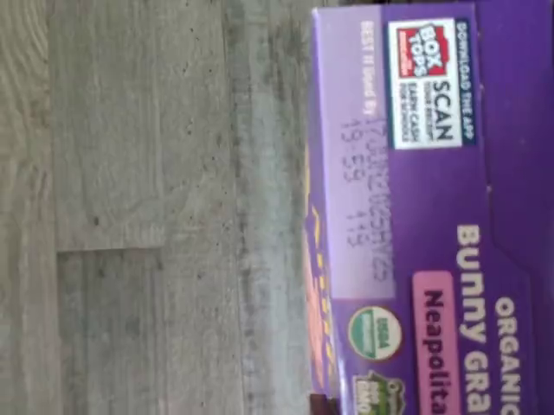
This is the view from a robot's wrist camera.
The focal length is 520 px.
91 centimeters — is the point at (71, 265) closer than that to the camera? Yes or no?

Yes.

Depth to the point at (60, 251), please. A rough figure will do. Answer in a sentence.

The estimated depth of the point at (60, 251) from the camera is 42 centimeters.

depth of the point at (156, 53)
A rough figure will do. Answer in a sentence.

From where the picture was taken, the point at (156, 53) is about 43 centimeters away.

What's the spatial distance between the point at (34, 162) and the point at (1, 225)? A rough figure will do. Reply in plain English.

Straight-line distance, the point at (34, 162) to the point at (1, 225): 6 centimeters.

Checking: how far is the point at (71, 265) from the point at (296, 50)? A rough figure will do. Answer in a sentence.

Measured point to point, the point at (71, 265) and the point at (296, 50) are 26 centimeters apart.

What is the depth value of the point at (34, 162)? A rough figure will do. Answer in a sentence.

The picture puts the point at (34, 162) at a depth of 42 centimeters.

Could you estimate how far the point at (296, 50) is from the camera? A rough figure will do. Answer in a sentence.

Along the camera's viewing axis, the point at (296, 50) is 44 centimeters out.

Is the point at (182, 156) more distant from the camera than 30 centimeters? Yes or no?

Yes.

